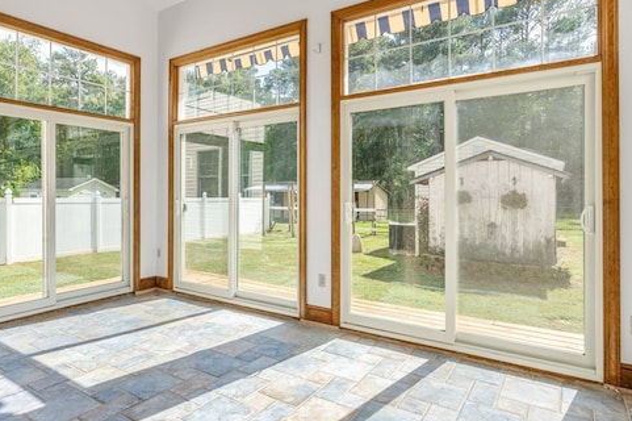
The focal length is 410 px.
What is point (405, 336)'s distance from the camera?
343cm

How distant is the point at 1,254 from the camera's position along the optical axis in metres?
3.64

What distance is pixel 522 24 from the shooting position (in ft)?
9.92

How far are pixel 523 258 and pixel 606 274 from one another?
479 mm

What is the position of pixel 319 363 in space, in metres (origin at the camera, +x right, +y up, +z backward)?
(0.02, -1.08, -2.95)

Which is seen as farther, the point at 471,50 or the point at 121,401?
the point at 471,50

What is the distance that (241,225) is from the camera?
4.51 metres

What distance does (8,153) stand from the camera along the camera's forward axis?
12.0 feet

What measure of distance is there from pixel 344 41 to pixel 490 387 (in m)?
2.94

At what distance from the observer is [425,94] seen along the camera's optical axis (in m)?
3.32

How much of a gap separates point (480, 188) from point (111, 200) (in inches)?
151

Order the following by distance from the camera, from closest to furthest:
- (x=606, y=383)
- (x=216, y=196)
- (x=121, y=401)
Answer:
(x=121, y=401) < (x=606, y=383) < (x=216, y=196)

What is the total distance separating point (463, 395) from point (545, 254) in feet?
3.79

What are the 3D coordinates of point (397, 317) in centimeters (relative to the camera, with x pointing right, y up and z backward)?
(67, -89, -352)

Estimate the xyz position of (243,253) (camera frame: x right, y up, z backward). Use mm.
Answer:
(-799, -467, -4495)

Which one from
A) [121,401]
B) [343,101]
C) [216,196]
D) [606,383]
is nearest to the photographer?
[121,401]

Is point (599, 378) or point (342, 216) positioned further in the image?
point (342, 216)

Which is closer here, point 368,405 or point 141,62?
point 368,405

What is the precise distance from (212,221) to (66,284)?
1640mm

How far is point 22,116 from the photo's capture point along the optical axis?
372cm

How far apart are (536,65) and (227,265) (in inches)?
133

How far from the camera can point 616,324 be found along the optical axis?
2.70m

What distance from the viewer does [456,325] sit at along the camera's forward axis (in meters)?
3.25
